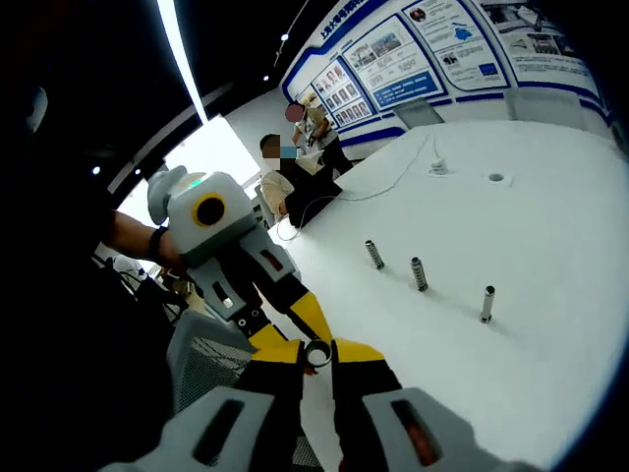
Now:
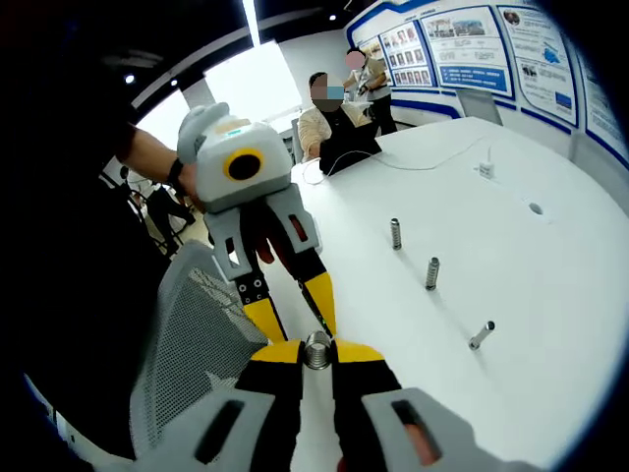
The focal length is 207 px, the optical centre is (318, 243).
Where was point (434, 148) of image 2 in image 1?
[388, 170]
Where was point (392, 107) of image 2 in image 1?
[344, 149]
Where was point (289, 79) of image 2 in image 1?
[242, 149]
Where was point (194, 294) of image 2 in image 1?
[202, 363]
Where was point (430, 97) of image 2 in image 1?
[374, 126]
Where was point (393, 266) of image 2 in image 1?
[381, 283]
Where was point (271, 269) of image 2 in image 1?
hidden
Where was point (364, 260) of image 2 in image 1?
[353, 288]
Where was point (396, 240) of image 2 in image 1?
[377, 260]
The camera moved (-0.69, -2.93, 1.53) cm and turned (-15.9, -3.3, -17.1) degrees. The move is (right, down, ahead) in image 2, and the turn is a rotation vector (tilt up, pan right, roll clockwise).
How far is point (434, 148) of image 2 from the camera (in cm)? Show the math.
Same point in image 1: (388, 170)
Lens distortion: too large to triangulate
Depth by eye ~ 56.3 cm
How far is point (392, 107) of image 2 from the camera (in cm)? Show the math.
Same point in image 1: (344, 149)
Lens distortion: too large to triangulate
Depth by eye ~ 306.5 cm
